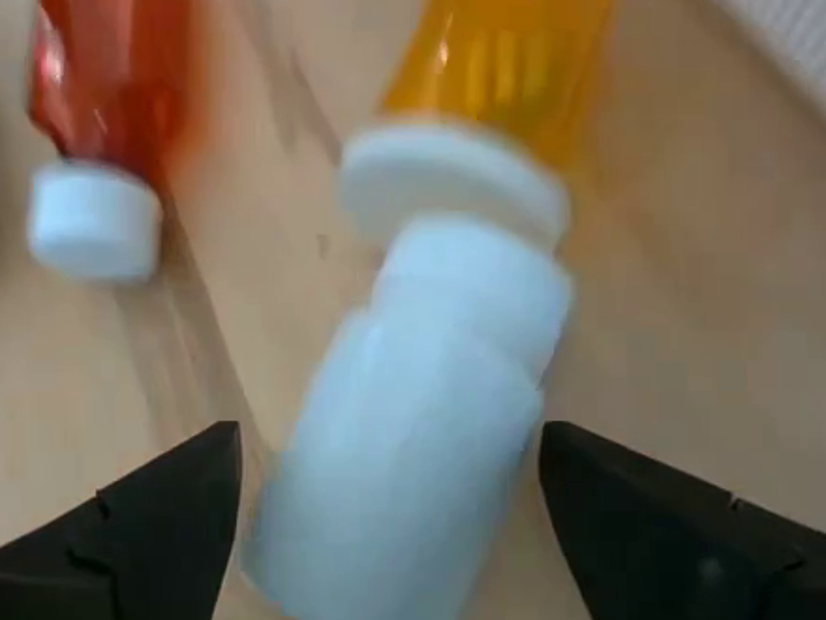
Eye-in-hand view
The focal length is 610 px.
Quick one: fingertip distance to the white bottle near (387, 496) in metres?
0.016 metres

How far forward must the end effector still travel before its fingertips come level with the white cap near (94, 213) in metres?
0.047 metres

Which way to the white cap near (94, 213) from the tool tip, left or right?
left

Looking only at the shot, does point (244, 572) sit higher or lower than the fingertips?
lower

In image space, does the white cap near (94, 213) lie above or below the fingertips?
above

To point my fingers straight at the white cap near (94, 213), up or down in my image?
up

